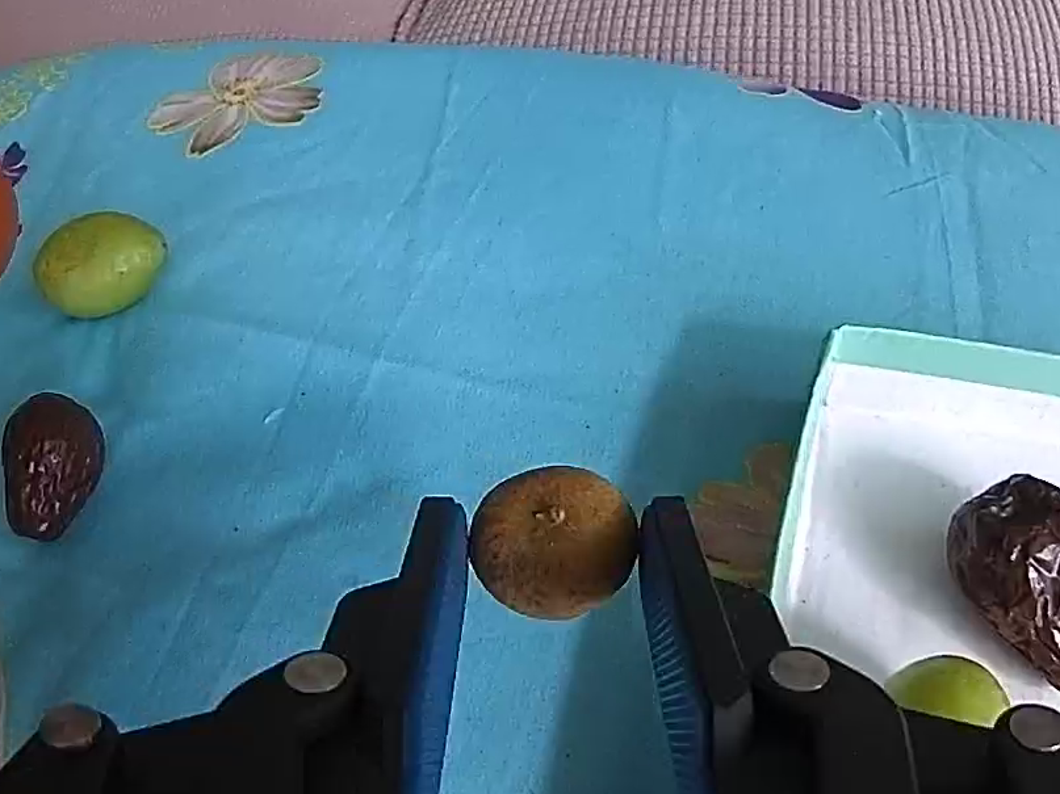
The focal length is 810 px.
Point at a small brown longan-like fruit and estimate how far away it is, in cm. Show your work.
Pixel: (551, 540)
Endpoints: (552, 466), (552, 618)
Size in pixels = 618 − 466 = 152 px
Physical size ≈ 2.4 cm
Depth = focal length × physical size ÷ size in pixels = 810 × 2.4 ÷ 152 = 12.8 cm
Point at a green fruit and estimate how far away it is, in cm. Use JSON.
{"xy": [99, 261], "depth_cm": 25.5}
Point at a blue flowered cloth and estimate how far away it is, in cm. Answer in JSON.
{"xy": [441, 273], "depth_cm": 26.4}
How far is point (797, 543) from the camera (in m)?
0.186
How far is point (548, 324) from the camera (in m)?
0.247
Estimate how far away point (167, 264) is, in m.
0.280
